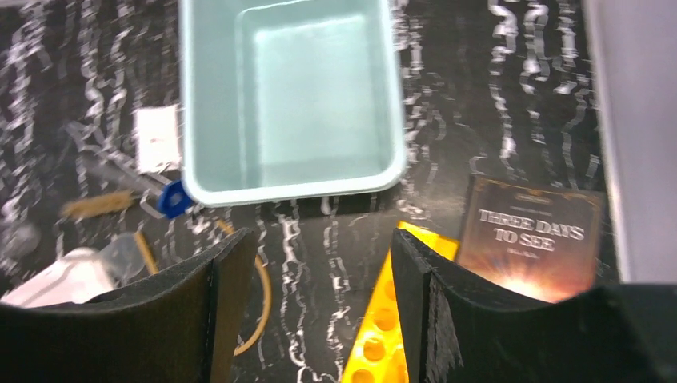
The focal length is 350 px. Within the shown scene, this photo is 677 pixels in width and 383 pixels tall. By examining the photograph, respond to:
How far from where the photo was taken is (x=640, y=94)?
0.396m

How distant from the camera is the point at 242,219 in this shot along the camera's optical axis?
1.557 feet

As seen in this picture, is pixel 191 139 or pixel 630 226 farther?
pixel 630 226

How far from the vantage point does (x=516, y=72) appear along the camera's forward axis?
0.444 metres

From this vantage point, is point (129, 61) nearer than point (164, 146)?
No

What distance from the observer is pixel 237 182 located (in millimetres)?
417

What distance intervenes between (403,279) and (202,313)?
65 millimetres

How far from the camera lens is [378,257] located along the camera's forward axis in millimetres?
441

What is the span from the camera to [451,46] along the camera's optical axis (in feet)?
1.512

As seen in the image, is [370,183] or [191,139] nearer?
[370,183]

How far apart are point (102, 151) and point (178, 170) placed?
132 mm

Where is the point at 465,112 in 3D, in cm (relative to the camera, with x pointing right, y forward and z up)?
(16.4, 44.7, 10.2)

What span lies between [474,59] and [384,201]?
0.221 meters

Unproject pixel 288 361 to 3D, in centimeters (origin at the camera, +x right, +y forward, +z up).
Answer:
(-6.4, 44.2, -21.8)

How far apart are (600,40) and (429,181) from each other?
11.10 inches

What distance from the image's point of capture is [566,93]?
431 millimetres

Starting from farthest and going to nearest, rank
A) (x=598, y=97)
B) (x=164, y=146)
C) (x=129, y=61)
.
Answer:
(x=129, y=61) > (x=164, y=146) > (x=598, y=97)

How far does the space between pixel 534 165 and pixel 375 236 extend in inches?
8.45

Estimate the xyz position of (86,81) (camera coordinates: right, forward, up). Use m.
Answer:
(-0.395, 0.540, 0.172)

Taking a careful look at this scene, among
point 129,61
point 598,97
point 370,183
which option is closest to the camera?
point 370,183

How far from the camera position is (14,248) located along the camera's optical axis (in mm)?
522

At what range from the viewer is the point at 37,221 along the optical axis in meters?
0.522

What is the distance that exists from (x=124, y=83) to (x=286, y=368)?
0.480 meters
